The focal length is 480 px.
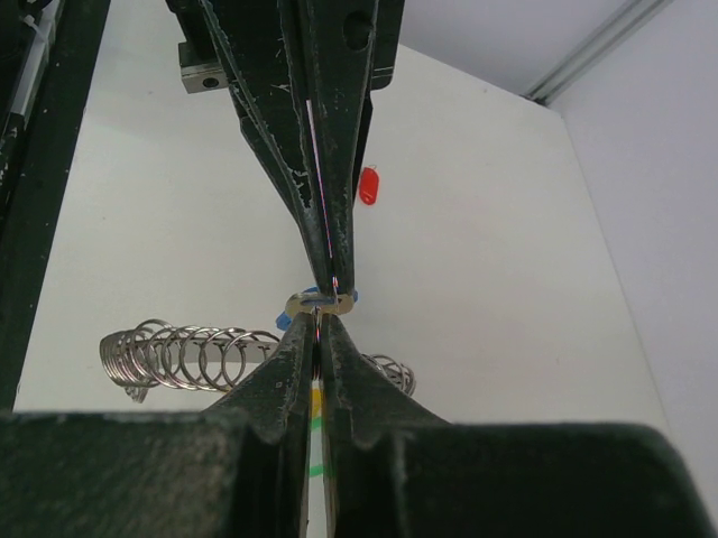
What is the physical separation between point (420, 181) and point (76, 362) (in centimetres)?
41.3

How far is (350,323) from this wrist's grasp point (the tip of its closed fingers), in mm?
296

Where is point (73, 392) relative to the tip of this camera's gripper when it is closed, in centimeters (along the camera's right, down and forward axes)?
(-17.6, 6.5, 15.6)

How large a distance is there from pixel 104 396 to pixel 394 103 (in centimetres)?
47.9

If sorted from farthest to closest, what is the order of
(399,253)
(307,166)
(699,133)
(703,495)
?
(699,133) > (703,495) > (399,253) > (307,166)

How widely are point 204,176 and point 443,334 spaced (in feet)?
0.916

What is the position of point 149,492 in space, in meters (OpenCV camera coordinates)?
(-0.013, 0.014, 0.030)

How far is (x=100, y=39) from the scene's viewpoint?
436 millimetres

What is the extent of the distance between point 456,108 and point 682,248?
1.131 feet

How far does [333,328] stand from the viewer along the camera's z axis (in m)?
0.126

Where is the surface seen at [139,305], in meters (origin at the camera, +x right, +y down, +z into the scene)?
(-0.165, 0.027, 0.351)

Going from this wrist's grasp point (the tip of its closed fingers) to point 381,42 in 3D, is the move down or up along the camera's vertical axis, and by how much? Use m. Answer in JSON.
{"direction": "up", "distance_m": 0.095}

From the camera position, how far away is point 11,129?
35.1cm

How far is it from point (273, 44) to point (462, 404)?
1.355 ft

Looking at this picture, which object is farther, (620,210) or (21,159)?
(620,210)

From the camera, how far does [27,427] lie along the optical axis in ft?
0.103

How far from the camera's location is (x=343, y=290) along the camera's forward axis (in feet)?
0.528

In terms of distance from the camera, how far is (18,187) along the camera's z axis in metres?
0.348

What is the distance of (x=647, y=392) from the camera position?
630 mm

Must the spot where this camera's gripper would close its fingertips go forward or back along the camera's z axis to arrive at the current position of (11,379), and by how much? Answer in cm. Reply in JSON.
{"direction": "forward", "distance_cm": 14.6}

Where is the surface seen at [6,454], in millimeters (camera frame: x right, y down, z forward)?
(-24, 12, 30)

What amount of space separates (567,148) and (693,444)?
45.5cm

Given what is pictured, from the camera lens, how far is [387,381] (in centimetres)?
9.4

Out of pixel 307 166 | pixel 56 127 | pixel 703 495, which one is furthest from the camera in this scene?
pixel 703 495

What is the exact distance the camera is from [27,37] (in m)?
0.386

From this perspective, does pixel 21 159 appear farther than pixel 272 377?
Yes

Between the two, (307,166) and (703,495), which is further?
(703,495)
